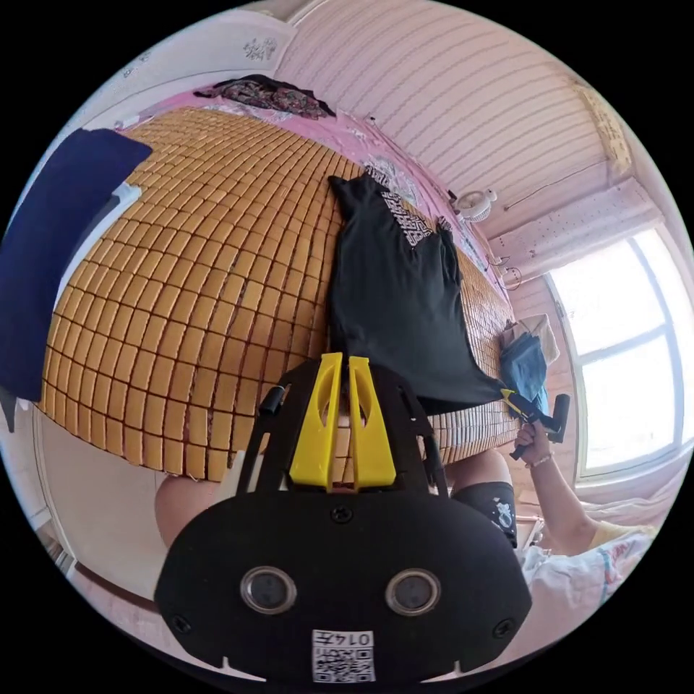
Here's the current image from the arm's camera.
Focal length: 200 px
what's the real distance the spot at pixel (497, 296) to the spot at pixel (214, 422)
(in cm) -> 136.5 cm
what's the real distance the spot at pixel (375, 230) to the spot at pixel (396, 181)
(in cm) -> 52.7 cm
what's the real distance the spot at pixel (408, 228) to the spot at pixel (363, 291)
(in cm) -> 31.6 cm
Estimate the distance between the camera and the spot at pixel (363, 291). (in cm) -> 33.7 cm
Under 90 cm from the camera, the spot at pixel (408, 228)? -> Yes
